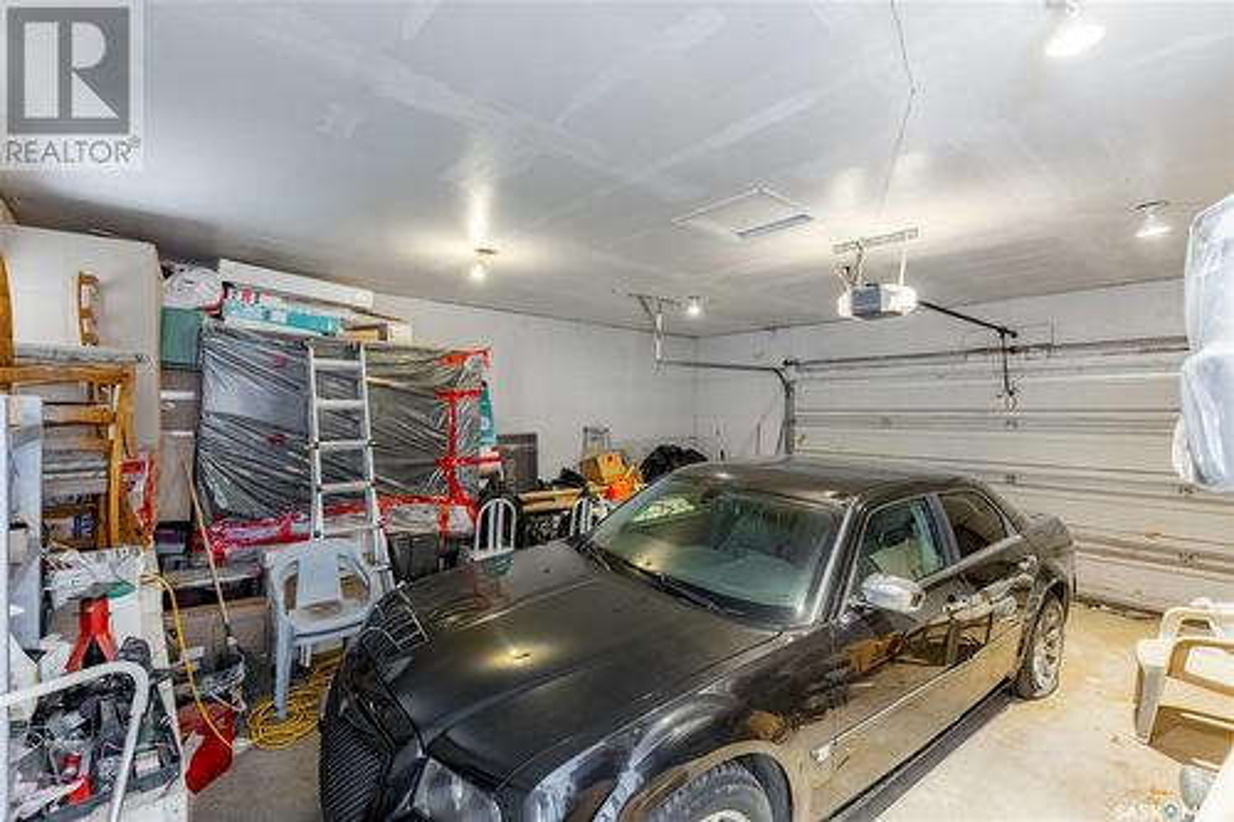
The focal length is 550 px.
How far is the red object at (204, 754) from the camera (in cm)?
237.5
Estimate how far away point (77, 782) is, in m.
1.21
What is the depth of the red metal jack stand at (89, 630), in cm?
147.5
